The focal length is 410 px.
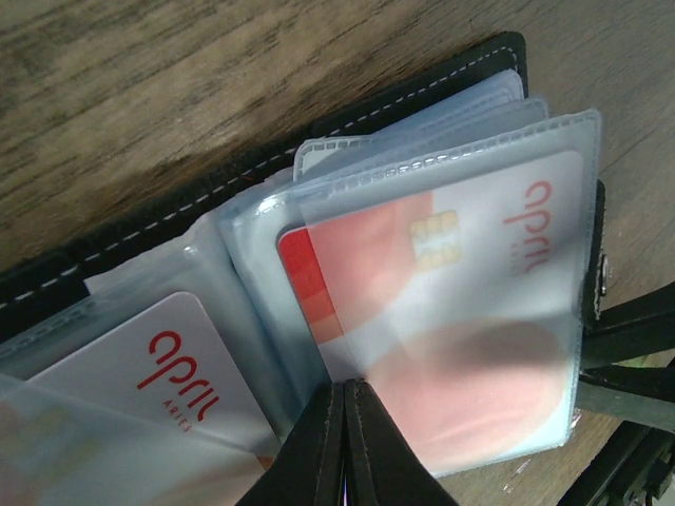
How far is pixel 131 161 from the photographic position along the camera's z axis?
0.061 meters

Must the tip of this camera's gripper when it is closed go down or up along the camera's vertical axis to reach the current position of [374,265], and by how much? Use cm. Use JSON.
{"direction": "up", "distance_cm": 3.3}

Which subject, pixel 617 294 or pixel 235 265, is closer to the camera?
pixel 235 265

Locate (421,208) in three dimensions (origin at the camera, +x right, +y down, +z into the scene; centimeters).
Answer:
(1.4, -0.9, 7.3)

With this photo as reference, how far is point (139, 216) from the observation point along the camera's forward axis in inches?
2.54

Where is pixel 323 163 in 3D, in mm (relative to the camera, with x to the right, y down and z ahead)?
(-3, -15, 68)

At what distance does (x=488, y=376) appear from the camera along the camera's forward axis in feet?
0.327

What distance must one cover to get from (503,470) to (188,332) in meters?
0.169

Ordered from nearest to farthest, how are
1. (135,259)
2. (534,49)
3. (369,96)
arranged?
(135,259), (369,96), (534,49)

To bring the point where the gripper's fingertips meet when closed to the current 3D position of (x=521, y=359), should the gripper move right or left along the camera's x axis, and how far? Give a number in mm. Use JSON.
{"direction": "right", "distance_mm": 42}

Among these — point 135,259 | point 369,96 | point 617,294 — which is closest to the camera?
point 135,259

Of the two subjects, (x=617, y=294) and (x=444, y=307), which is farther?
(x=617, y=294)

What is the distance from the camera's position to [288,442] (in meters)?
0.065

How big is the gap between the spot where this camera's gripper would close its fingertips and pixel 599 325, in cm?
6.3

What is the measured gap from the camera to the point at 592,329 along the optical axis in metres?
0.096

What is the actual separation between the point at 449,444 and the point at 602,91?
0.367ft

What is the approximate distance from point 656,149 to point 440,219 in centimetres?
13.4

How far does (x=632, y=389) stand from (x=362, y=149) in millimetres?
93

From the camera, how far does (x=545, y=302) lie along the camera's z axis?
0.089m

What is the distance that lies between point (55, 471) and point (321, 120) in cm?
6.9

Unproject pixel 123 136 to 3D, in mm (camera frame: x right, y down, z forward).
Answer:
(-32, -18, 60)

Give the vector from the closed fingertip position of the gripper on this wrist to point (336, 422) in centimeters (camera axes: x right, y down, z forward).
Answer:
(-0.1, -0.6, -2.3)

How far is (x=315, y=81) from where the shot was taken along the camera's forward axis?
7.3 centimetres

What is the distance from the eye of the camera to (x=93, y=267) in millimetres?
63

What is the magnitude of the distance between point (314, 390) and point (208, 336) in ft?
0.096

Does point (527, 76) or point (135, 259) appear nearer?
point (135, 259)

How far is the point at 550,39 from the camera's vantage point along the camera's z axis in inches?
4.03
